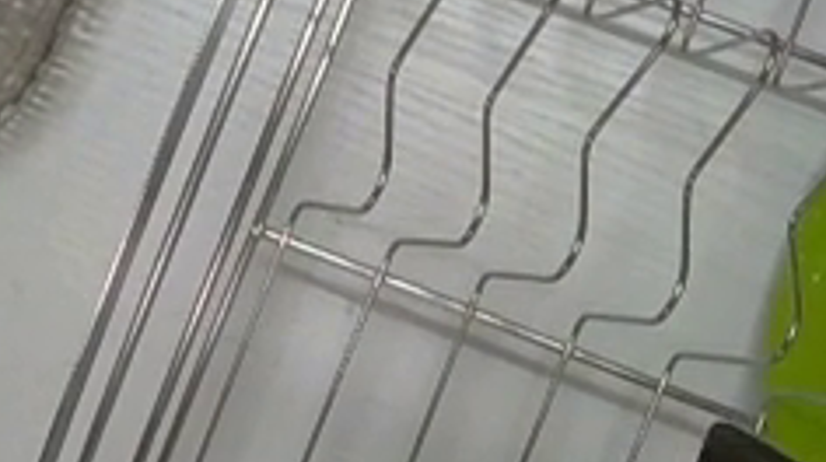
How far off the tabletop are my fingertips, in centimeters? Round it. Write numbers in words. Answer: Twenty-nine centimetres
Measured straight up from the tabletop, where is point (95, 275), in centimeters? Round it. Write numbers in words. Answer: Zero centimetres
